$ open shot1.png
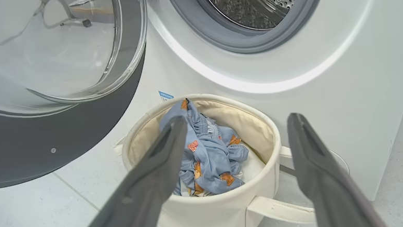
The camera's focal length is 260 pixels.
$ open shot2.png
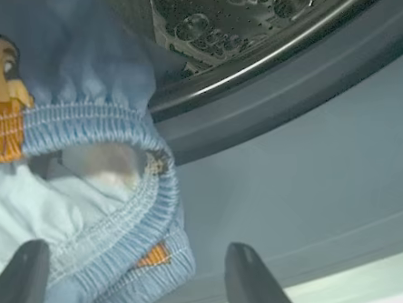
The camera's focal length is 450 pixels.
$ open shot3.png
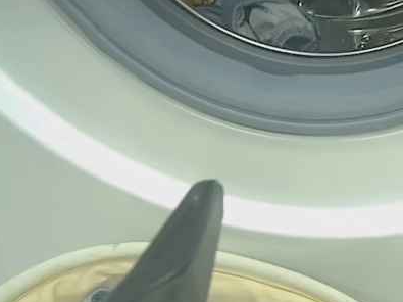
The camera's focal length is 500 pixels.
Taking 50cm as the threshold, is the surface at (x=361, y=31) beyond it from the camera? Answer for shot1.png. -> No
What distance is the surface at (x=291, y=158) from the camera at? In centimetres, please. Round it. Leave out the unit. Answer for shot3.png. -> 36
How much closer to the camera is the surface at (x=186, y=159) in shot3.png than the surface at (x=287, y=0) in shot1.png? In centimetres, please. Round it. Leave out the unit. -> 33
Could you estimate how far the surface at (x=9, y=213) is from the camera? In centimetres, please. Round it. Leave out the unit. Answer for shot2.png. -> 13
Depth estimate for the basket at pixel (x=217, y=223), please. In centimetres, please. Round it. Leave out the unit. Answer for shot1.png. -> 40
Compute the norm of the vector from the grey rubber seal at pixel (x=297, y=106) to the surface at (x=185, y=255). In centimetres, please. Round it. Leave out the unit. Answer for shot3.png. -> 25
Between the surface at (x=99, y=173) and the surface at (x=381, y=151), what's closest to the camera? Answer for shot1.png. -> surface at (x=381, y=151)
